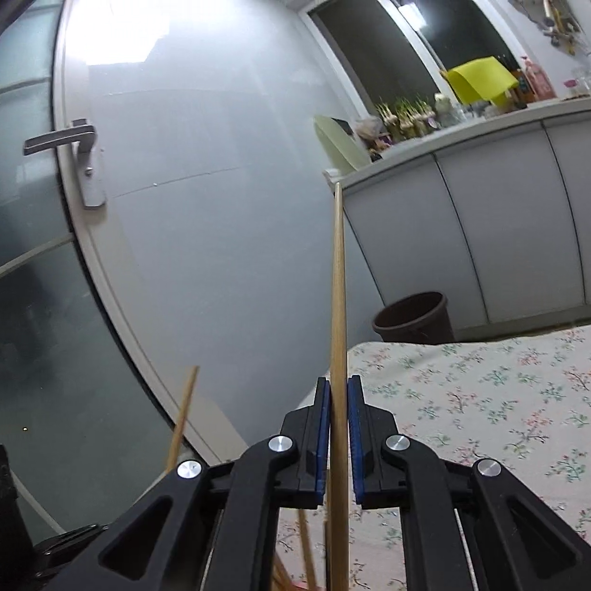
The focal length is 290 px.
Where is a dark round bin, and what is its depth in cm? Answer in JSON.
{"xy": [417, 320], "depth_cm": 80.5}
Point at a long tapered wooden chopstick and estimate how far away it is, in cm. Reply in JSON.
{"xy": [338, 537], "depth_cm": 8.9}
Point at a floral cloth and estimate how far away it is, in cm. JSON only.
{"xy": [568, 408], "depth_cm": 29.2}
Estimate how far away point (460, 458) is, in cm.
32.9
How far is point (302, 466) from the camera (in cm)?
7.5
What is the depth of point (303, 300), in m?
0.818
